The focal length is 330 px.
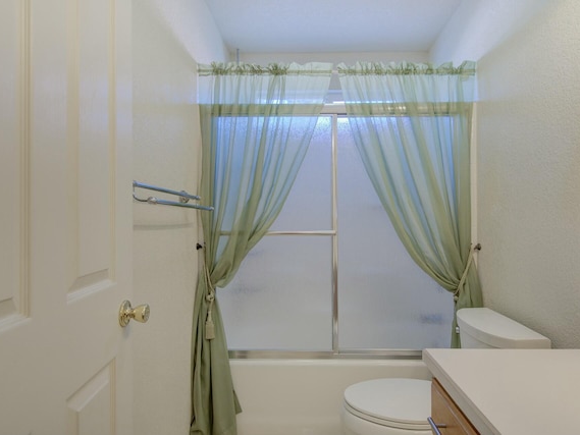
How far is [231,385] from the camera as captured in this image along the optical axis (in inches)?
72.9

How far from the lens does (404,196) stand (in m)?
1.88

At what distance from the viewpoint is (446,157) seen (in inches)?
74.4

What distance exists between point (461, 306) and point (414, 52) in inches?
77.1

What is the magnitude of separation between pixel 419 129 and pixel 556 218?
0.88m

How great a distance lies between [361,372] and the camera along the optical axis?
188 cm

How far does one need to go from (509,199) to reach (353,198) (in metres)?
0.80

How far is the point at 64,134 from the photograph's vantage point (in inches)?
23.6

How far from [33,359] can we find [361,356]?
1.76m

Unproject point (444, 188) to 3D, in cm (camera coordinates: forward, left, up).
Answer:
(187, -88, 16)

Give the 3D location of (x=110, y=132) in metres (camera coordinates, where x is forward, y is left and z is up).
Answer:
(0.77, 0.41, 0.19)

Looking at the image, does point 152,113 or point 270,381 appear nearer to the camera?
point 152,113

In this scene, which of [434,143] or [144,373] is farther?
[434,143]

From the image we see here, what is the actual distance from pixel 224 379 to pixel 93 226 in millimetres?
1443

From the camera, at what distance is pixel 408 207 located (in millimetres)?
1872

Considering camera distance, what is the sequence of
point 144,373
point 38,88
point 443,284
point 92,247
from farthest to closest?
1. point 443,284
2. point 144,373
3. point 92,247
4. point 38,88

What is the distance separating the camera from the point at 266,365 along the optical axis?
6.28 ft

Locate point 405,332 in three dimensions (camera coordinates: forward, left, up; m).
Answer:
(1.97, -0.69, -0.69)

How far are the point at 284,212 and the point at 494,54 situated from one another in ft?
4.49

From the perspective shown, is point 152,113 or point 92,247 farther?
point 152,113

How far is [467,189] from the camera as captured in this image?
1860 mm

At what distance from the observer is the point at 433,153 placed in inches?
74.4

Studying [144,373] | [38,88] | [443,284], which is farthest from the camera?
[443,284]
